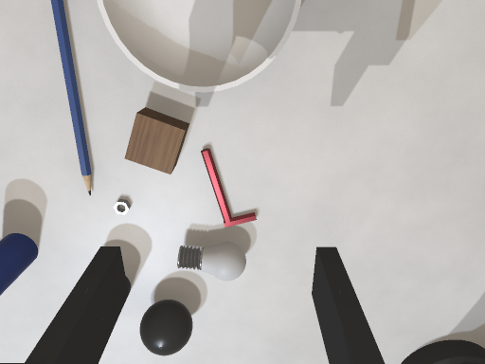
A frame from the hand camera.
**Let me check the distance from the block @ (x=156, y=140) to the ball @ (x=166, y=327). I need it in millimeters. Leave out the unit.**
135

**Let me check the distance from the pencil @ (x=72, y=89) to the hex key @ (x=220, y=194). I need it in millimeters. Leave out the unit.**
115

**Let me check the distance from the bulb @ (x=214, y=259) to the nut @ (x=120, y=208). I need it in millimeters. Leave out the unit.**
78

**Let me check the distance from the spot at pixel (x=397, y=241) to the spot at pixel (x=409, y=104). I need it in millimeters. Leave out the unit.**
103

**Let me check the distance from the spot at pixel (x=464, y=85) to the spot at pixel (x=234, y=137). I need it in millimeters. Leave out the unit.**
150

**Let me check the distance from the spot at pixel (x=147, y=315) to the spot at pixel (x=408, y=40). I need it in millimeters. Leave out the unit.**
257

